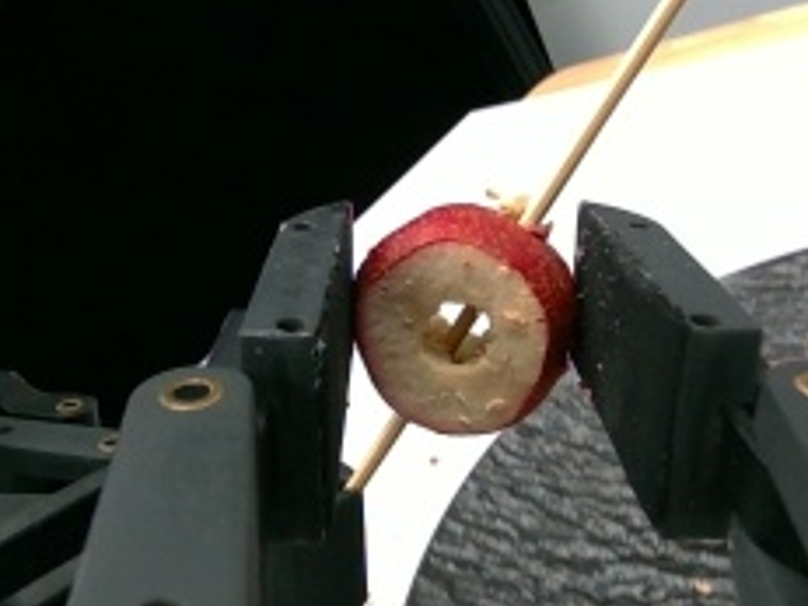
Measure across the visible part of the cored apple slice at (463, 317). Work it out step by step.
Actual span: about 2.8 cm
Edges: (463, 204), (463, 432)
Apparent span = 432 - 204 = 228 px
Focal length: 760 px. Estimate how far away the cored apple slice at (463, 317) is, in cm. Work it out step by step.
Depth = focal length * actual span / apparent span = 760 * 2.8 / 228 = 9.3 cm
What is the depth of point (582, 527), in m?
0.194
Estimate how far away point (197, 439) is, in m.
0.061
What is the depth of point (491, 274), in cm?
8.9
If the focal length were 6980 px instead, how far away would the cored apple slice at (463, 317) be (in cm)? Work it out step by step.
Depth = focal length * actual span / apparent span = 6980 * 2.8 / 228 = 85.7 cm
